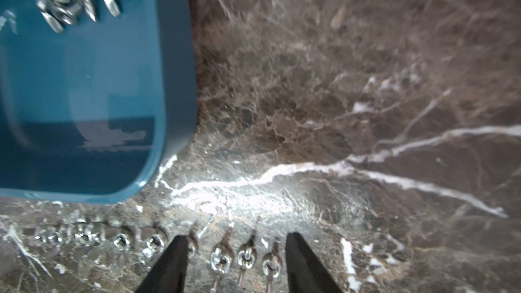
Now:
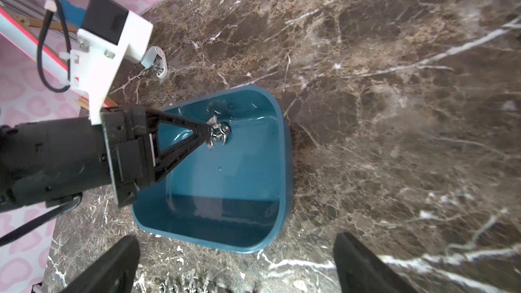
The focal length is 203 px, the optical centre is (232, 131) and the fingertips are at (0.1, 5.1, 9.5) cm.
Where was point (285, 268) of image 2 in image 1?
[190, 192]
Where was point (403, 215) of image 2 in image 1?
[333, 111]
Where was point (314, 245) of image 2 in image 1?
[224, 161]
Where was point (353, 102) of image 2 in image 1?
out of view
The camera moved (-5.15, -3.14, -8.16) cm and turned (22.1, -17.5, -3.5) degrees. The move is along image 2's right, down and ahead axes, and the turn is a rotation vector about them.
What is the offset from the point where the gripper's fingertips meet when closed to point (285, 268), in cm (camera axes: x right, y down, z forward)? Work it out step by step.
Match in image 1: (190, 192)
Lens distortion: small
Without the rotation = (190, 192) rotated by (-22.1, 17.5, 3.5) degrees = (244, 291)
Disparity in x = 244 - 285 = -41 px
Pixels from centre = 244 - 232 = 12 px
Depth = (focal length * move right - pixels from centre * move ahead) / disparity = (203 * (-5.15) - 12 * (-8.16)) / (-41) = (-1045.45 - (-97.92)) / (-41) = -947.53 / (-41) = 23.1 cm
Right of the camera: about 6.0 cm
Down from the camera: about 14.5 cm
From the fingertips = (right, down, depth) - fingertips = (6.0, 14.5, 23.1) - (0.1, 5.1, 9.5) = (5.9, 9.4, 13.6) cm
Between the fingers? no
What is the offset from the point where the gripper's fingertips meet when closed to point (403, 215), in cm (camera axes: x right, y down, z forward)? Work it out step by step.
Match in image 1: (333, 111)
Lens distortion: small
Without the rotation = (333, 111) rotated by (-22.1, 17.5, 3.5) degrees = (435, 208)
Disparity in x = 435 - 403 = 32 px
Pixels from centre = 435 - 232 = 203 px
Depth = (focal length * move right - pixels from centre * move ahead) / disparity = (203 * (-5.15) - 203 * (-8.16)) / 32 = (-1045.45 - (-1656.48)) / 32 = 611.03 / 32 = 19.1 cm
Right of the camera: about 16.1 cm
Down from the camera: about 7.4 cm
From the fingertips = (right, down, depth) - fingertips = (16.1, 7.4, 19.1) - (0.1, 5.1, 9.5) = (16.0, 2.3, 9.6) cm
Between the fingers? no
